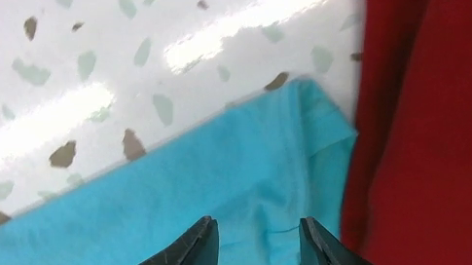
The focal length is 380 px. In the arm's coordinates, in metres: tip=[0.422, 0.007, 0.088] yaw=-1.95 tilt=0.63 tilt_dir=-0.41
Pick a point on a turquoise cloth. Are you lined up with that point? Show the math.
Turquoise cloth: at (263, 168)
Going straight down, the gripper lands at: (256, 179)
Gap right in the image ≈ 0.004 m
Gap up in the image ≈ 0.007 m
Image right, in the arm's axes = (cos(yaw), sin(yaw)) = (cos(-1.95), sin(-1.95)) = (-0.370, -0.929)
Image up, in the arm's axes = (-sin(yaw), cos(yaw)) = (0.929, -0.370)
Move = gap right × image right + gap up × image up = 0.004 × (-0.370, -0.929) + 0.007 × (0.929, -0.370) = (0.005, -0.006) m
Target = tip + move = (0.422, 0.007) + (0.005, -0.006) = (0.427, 0.001) m
Length of the move = √(0.005² + (-0.006)²) = 0.008 m
Lined up (within 0.02 m)? 0.008 < 0.02, so yes
